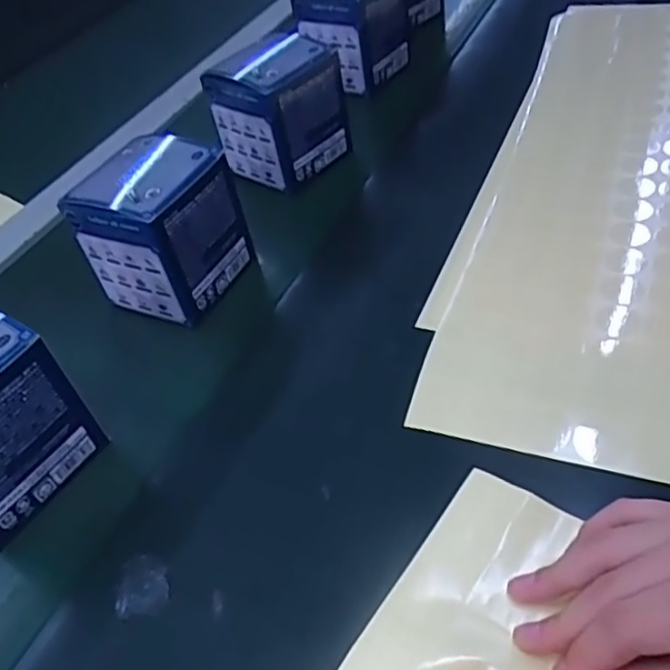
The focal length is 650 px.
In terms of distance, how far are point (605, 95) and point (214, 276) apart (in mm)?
645

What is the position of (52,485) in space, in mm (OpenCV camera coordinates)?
(-156, 82, 359)

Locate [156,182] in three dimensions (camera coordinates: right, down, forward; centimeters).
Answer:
(-11.1, -9.5, 40.4)

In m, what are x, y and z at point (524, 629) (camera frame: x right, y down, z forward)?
(0.077, 0.120, 0.271)

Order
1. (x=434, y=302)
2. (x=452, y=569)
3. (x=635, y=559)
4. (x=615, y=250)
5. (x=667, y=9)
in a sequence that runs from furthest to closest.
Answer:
(x=434, y=302) → (x=615, y=250) → (x=667, y=9) → (x=452, y=569) → (x=635, y=559)

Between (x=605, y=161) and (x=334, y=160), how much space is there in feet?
1.792

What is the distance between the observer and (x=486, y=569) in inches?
11.46

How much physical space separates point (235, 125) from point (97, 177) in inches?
5.84

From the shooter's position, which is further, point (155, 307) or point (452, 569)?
point (155, 307)

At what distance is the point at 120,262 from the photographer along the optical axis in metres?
0.424

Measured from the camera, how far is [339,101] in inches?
20.98

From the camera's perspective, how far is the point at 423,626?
274mm

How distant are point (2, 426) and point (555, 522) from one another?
0.269 m

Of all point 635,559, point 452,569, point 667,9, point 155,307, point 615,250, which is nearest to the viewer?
point 635,559

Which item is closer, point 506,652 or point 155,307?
point 506,652

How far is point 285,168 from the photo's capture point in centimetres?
52.5

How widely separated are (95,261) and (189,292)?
0.070 metres

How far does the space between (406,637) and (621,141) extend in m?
0.867

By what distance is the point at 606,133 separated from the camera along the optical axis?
2.974ft

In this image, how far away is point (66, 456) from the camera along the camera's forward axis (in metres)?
0.362

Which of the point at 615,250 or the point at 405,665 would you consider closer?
the point at 405,665

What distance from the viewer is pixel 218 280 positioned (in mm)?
452

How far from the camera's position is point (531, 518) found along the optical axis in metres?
0.308
